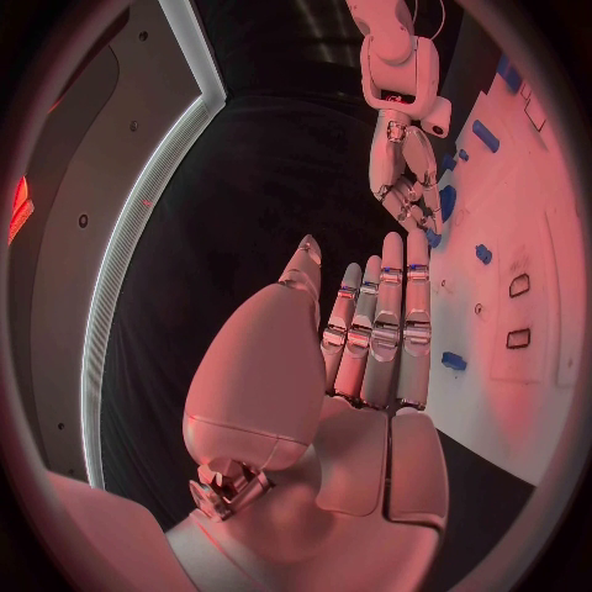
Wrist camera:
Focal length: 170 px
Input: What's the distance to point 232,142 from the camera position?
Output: 832 mm
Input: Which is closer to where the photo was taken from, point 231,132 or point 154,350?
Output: Point 154,350
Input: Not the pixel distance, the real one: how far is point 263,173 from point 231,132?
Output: 461 mm
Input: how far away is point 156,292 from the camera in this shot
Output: 664 mm
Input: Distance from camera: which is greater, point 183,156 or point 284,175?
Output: Point 183,156
